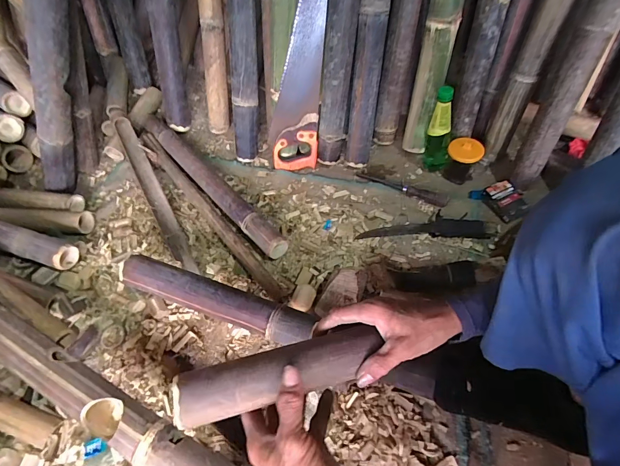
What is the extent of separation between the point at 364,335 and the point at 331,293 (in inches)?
10.26

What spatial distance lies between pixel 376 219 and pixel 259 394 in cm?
53.3

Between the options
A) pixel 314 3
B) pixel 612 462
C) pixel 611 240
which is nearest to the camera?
pixel 611 240

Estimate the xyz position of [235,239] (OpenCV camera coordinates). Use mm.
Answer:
(-166, 14, 791)

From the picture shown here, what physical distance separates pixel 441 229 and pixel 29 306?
32.91 inches

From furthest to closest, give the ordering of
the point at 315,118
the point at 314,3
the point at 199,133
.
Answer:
the point at 199,133 > the point at 315,118 > the point at 314,3

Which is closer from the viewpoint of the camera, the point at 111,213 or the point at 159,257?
the point at 159,257

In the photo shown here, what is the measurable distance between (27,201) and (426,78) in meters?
1.024

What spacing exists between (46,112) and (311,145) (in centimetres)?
60.0

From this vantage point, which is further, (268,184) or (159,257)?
(268,184)

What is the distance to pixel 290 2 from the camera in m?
0.756

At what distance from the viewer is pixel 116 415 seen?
56.5cm

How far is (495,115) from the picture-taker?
818 millimetres

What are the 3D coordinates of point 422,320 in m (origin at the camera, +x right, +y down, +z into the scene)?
(0.129, 0.100, 0.406)

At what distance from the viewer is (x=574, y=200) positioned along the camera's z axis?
0.752 feet

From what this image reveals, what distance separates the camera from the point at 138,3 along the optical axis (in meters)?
1.097

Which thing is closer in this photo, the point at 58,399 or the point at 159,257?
the point at 58,399

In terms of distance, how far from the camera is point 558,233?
0.232 m

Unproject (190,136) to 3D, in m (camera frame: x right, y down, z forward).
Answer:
(-0.355, -0.287, 1.050)

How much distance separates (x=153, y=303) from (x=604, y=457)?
733 mm

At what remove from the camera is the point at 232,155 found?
101.6 cm

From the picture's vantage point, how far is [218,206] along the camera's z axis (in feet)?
2.841

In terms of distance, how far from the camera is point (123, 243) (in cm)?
83.6
